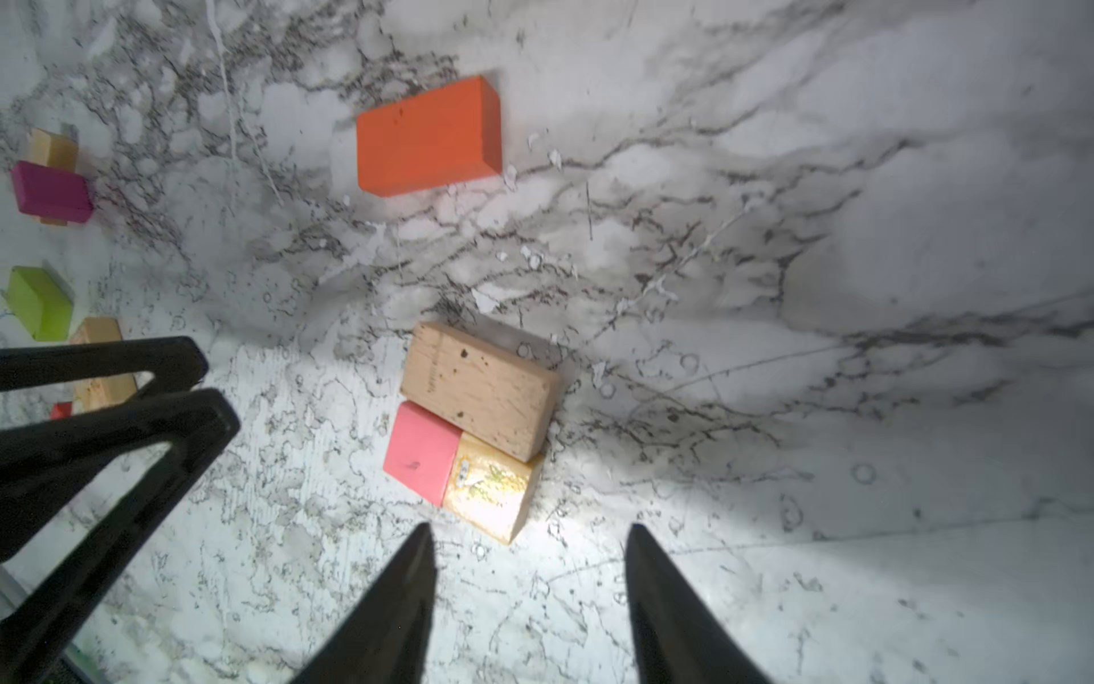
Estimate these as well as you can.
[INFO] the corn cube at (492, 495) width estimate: 3 cm.
